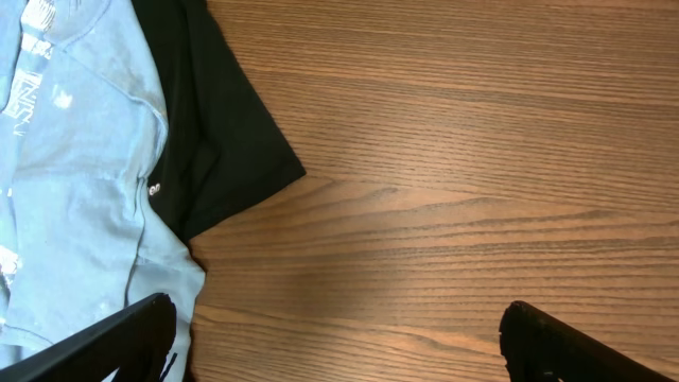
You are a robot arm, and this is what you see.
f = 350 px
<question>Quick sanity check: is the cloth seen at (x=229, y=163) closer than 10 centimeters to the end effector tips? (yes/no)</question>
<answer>no</answer>
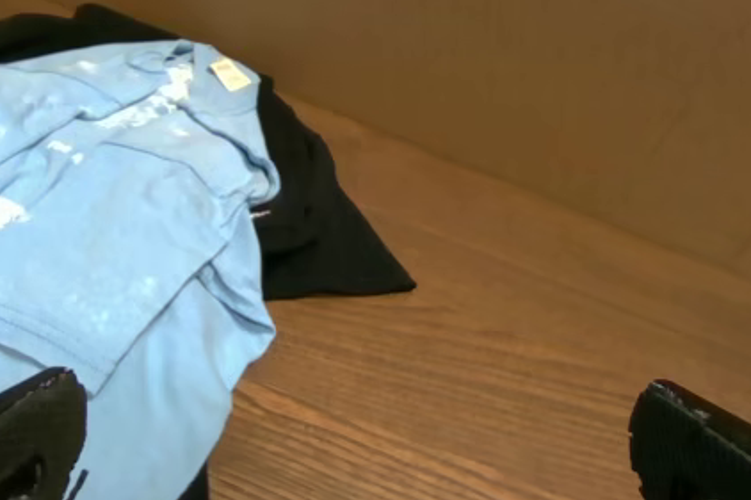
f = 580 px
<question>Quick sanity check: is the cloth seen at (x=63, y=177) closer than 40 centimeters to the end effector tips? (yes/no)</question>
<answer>yes</answer>
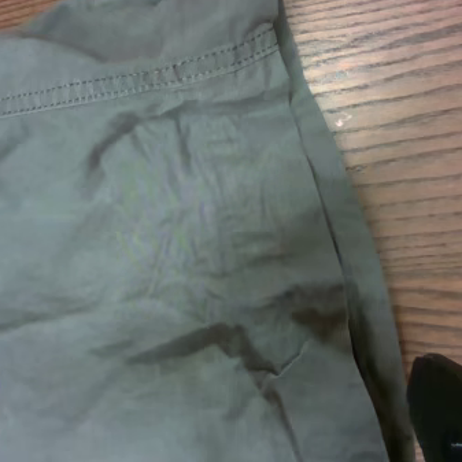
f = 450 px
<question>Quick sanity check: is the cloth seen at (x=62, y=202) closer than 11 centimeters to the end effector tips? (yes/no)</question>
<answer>no</answer>
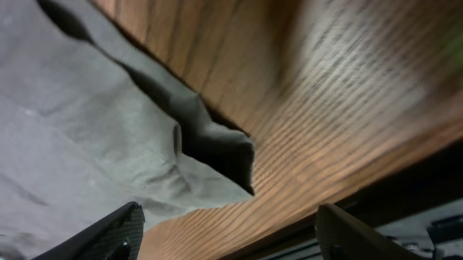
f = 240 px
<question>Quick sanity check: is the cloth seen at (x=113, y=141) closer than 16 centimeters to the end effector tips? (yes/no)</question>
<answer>yes</answer>
